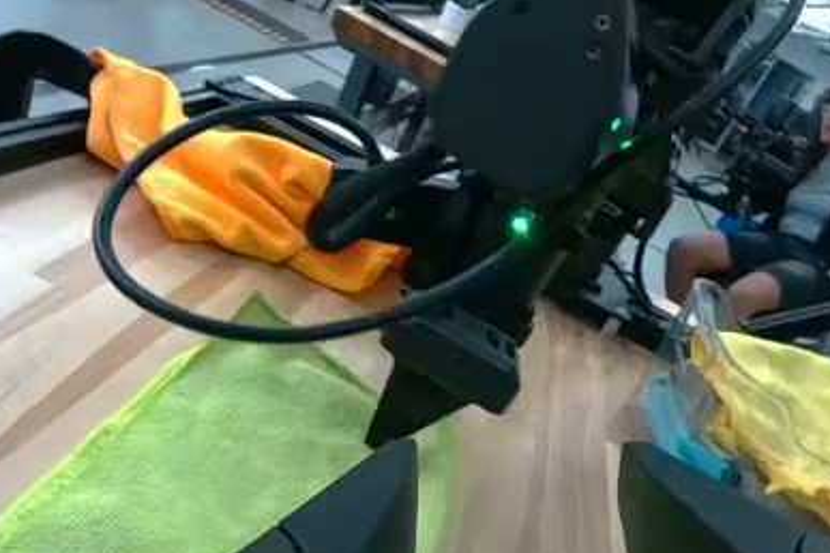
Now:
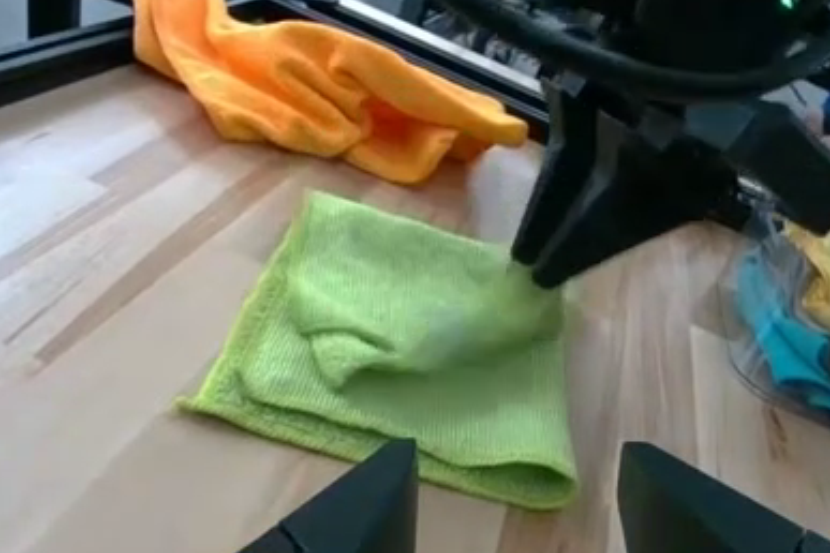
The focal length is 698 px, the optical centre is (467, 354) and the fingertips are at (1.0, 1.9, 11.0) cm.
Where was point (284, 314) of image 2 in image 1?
[226, 422]
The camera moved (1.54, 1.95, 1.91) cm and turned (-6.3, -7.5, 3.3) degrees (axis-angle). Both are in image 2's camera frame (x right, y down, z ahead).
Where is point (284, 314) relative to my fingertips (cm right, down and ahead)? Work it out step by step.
Match in image 1: (226, 422)
Lens distortion: small
Corrected for the turn = (226, 422) rotated by (6.3, 7.5, -3.3) degrees = (327, 355)
Parallax in x = 327 - 284 = 43 px
Pixels from centre = 327 - 467 = -140 px
Depth = (focal length × move right - pixels from centre × move ahead) / parallax = (698 × 1.54 - (-140) × 1.91) / 43 = (1074.92 - (-267.4)) / 43 = 1342.32 / 43 = 31.2 cm
Right of the camera = (x - centre x) × depth / focal length = (284 - 467) × 31.2 / 698 = -8.2 cm
Down from the camera = (y - centre y) × depth / focal length = (314 - 354) × 31.2 / 698 = -1.8 cm
Offset = (right, down, depth) - fingertips = (-8.2, -1.8, 31.2) - (1.0, 1.9, 11.0) = (-9.2, -3.7, 20.2) cm
Between the fingers? no
